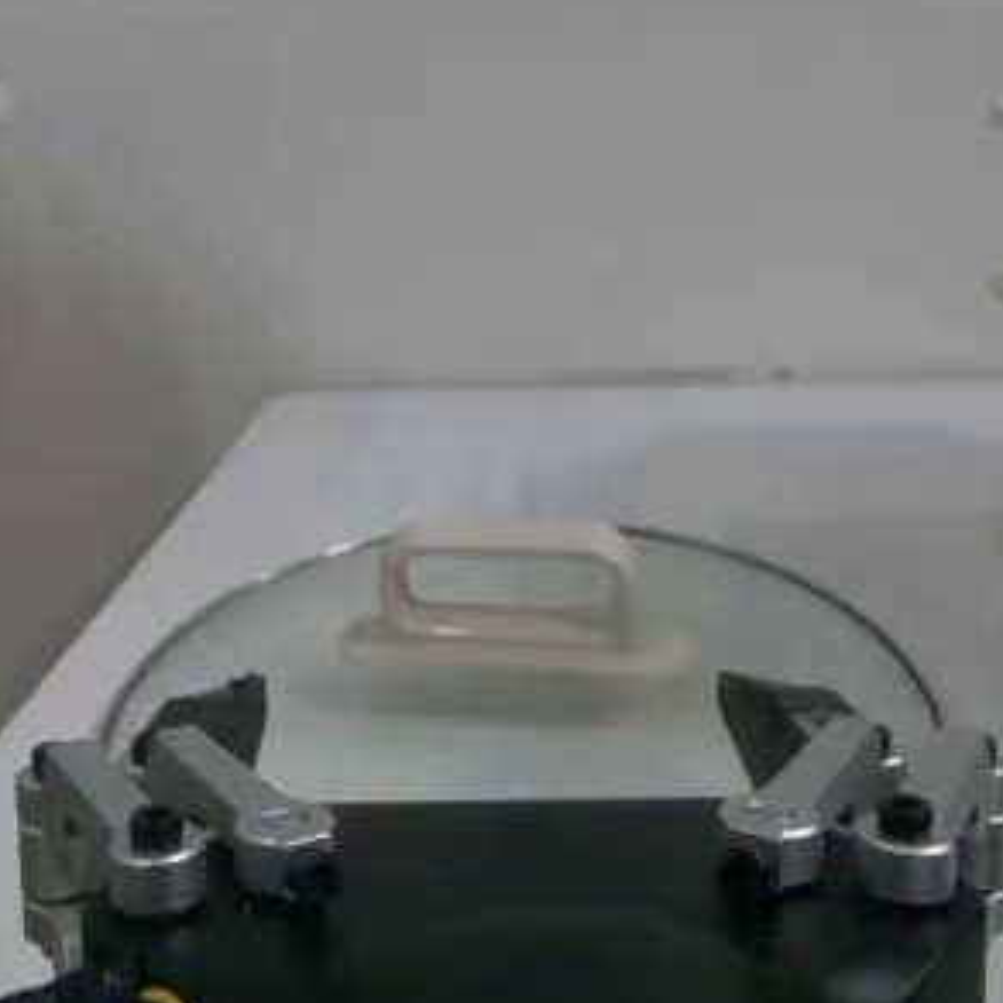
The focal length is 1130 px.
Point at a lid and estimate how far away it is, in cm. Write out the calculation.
Location: (520, 705)
Edges: (149, 662), (905, 662)
Span in pixels = 905 − 149 = 756 px
True span ≈ 28.2 cm
Depth = focal length × true span / span in pixels = 1130 × 28.2 / 756 = 42.2 cm
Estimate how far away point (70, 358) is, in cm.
76.7
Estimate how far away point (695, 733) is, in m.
0.376
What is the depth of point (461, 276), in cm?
71.4
